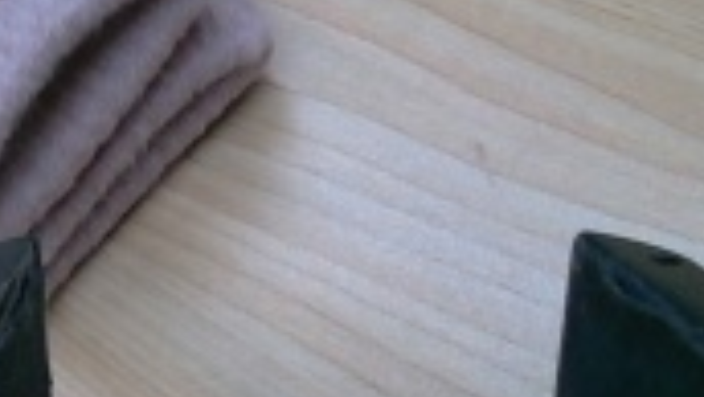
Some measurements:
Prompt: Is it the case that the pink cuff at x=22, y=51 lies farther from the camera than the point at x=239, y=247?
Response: no

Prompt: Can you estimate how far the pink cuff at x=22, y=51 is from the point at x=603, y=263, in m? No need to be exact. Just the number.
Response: 0.09

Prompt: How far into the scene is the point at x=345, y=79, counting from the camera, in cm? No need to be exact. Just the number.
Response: 18

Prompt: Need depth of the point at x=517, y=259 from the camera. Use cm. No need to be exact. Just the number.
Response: 15

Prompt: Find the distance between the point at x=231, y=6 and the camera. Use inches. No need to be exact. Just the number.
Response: 7

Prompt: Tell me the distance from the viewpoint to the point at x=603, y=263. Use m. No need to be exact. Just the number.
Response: 0.09

